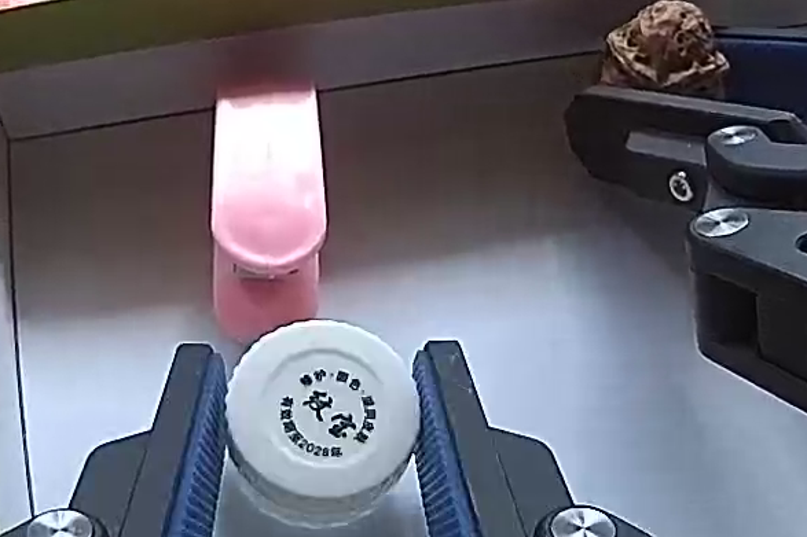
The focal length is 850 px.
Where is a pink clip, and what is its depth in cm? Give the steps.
Position in the image: (264, 214)
Edge pixels: (211, 215), (324, 213)
Size in pixels = sqrt((324 - 211)**2 + (215 - 213)**2) = 113 px
Actual size ~ 1.7 cm
Depth = focal length * actual size / size in pixels = 850 * 1.7 / 113 = 12.8 cm
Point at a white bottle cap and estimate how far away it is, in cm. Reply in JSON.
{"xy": [318, 412], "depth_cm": 11.0}
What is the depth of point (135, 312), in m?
0.143
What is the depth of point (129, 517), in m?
0.081
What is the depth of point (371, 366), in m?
0.114
